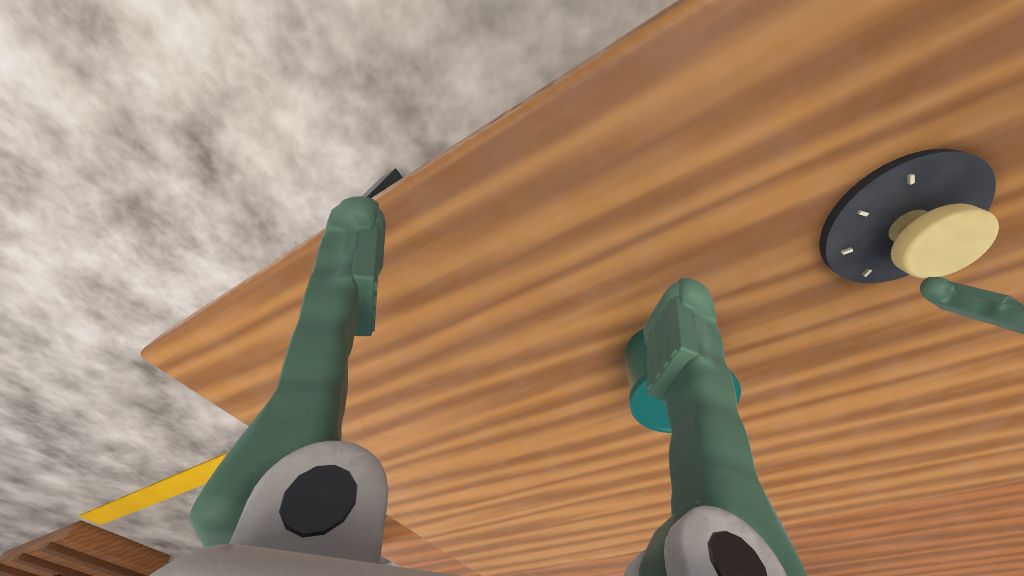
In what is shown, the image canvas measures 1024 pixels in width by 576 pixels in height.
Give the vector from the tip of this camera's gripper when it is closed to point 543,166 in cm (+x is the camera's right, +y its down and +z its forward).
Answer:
(2.4, -10.6, 20.3)

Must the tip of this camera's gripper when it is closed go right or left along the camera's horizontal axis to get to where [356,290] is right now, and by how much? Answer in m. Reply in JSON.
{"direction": "left", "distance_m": 0.045}

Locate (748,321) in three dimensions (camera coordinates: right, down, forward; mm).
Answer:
(279, 40, 432)

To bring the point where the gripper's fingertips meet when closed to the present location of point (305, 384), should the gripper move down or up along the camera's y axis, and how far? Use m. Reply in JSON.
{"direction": "down", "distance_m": 0.024}

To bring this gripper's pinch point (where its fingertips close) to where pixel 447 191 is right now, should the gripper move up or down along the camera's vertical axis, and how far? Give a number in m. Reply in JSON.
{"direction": "up", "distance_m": 0.088}

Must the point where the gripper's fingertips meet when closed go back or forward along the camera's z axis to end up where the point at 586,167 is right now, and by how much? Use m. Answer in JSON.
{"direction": "forward", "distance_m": 0.202}

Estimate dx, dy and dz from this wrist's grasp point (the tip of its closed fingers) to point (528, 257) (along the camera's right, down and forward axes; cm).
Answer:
(1.3, -2.7, 25.8)

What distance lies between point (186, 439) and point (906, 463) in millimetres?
2901

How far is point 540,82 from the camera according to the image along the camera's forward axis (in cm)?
100.0

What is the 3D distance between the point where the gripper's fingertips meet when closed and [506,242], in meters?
0.253

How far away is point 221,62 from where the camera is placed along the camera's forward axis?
1.000 m

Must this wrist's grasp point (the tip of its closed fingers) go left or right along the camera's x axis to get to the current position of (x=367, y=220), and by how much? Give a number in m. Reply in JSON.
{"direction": "left", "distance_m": 0.049}

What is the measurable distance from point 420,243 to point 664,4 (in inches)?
37.28

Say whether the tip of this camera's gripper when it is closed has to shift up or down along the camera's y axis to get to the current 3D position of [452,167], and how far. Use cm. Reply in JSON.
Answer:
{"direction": "up", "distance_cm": 10.7}

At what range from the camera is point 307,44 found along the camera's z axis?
3.179 ft

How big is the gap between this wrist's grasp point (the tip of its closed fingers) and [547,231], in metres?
0.248

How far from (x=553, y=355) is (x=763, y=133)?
0.317m

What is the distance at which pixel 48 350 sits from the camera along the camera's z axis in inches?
65.84

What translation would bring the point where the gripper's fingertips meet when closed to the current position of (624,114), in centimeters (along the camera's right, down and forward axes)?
(9.1, -14.2, 17.6)

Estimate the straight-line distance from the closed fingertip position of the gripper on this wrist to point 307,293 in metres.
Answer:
0.073
